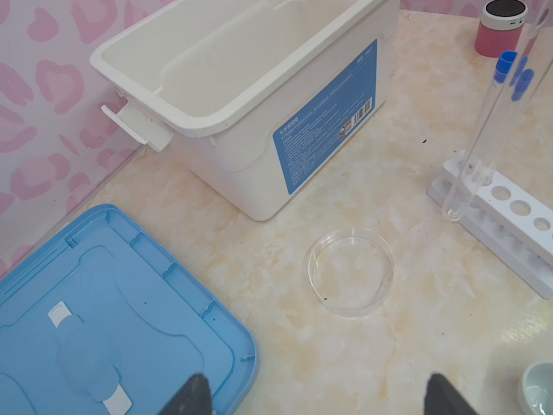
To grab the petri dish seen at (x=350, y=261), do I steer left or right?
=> Right.
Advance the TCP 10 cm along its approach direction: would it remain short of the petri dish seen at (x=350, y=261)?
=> Yes.
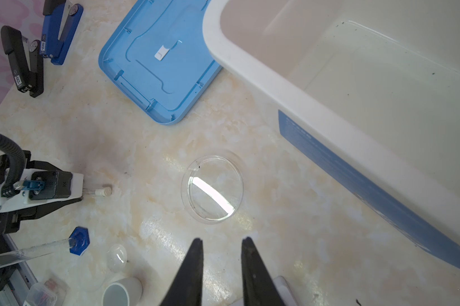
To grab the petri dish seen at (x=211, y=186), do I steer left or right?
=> Left.
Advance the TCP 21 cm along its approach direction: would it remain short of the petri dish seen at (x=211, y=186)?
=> No.
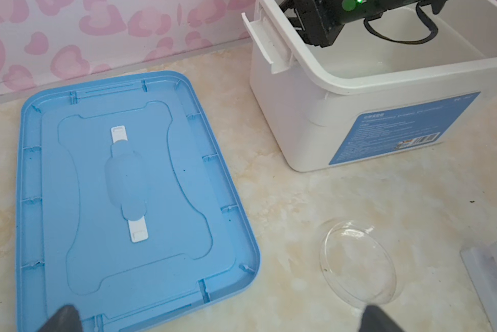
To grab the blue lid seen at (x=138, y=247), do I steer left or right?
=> Left.
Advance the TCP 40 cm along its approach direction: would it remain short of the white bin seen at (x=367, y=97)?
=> No.
